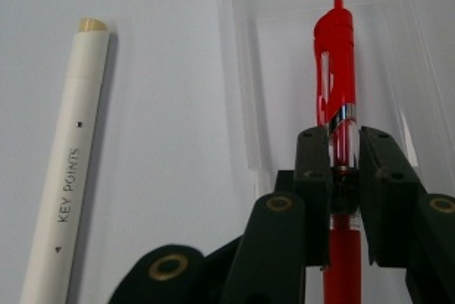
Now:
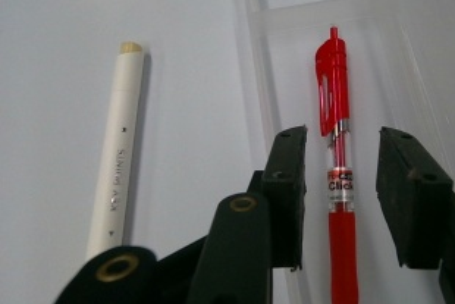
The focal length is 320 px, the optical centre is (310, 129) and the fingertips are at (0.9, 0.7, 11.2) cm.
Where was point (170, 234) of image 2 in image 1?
[132, 249]
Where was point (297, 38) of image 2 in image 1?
[290, 23]
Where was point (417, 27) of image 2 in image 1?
[431, 15]
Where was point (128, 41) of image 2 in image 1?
[90, 18]
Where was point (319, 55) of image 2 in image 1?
[318, 29]
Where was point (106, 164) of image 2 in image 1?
[56, 166]
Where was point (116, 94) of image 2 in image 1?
[72, 82]
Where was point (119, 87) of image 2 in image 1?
[76, 73]
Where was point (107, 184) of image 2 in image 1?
[56, 190]
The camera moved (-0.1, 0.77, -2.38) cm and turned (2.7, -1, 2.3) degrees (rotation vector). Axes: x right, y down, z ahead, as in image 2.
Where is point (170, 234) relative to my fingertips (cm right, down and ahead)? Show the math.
In image 1: (132, 249)
Lens distortion: small
With the camera's turn undone = (132, 249) rotated by (-2.7, 1, -2.3) degrees = (141, 272)
Disparity in y = 272 - 234 = 38 px
Pixels from centre = 272 - 129 = 143 px
Depth = (focal length * move down - pixels from centre * move ahead) / disparity = (320 * 0.77 - 143 * (-2.38)) / 38 = (246.4 - (-340.34)) / 38 = 586.74 / 38 = 15.4 cm
Right of the camera = (x - centre x) * depth / focal length = (170 - 310) * 15.4 / 320 = -6.7 cm
Down from the camera = (y - centre y) * depth / focal length = (234 - 129) * 15.4 / 320 = 5.1 cm
Offset = (right, down, depth) - fingertips = (-6.7, 5.1, 15.4) - (0.9, 0.7, 11.2) = (-7.6, 4.4, 4.2) cm
Is that point where the fingertips would close? no
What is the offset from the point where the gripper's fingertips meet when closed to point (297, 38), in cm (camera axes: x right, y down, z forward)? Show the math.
In image 1: (290, 23)
Lens distortion: small
With the camera's turn undone = (290, 23) rotated by (-2.7, 1, -2.3) degrees = (292, 40)
Disparity in x = 292 - 297 = -5 px, too small to triangulate
Depth ~ 17.7 cm
Right of the camera = (x - centre x) * depth / focal length = (297 - 310) * 17.7 / 320 = -0.7 cm
Down from the camera = (y - centre y) * depth / focal length = (38 - 129) * 17.7 / 320 = -5.0 cm
Offset = (right, down, depth) - fingertips = (-0.7, -5.0, 17.7) - (0.9, 0.7, 11.2) = (-1.6, -5.7, 6.5) cm
Is that point where the fingertips would close? no
